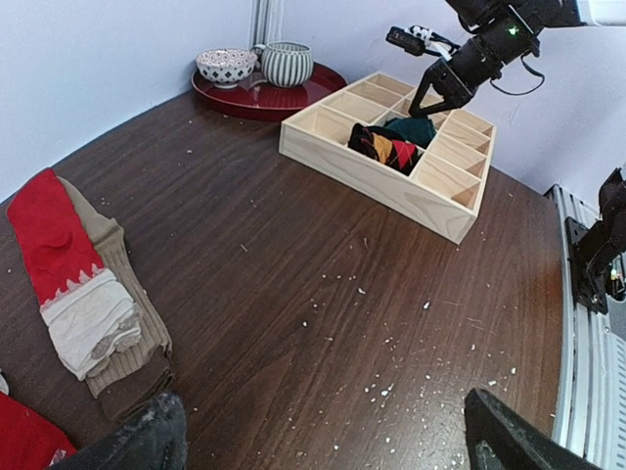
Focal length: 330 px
Tell me: the spot at pixel (532, 47) or the spot at pixel (299, 402), which is nearer the camera?
the spot at pixel (299, 402)

How far apart are the spot at pixel (471, 431) and the spot at pixel (597, 194) in real space, point to point? A rough figure will do.
706 millimetres

depth from camera for the spot at pixel (487, 16)
A rough figure will do.
302 millimetres

How far into the scene is the spot at pixel (597, 194), counting from the camera? A rough figure will do.
521 millimetres

depth of the spot at pixel (162, 91) relative to the spot at pixel (471, 431), how much more
A rough figure will do.
420 millimetres

How far is the spot at pixel (216, 370) from where the picture was taken? A rough figure will do.
240 millimetres

What's the distance between the spot at pixel (532, 47) and the spot at pixel (162, 91)? A rough figure will do.
586 millimetres

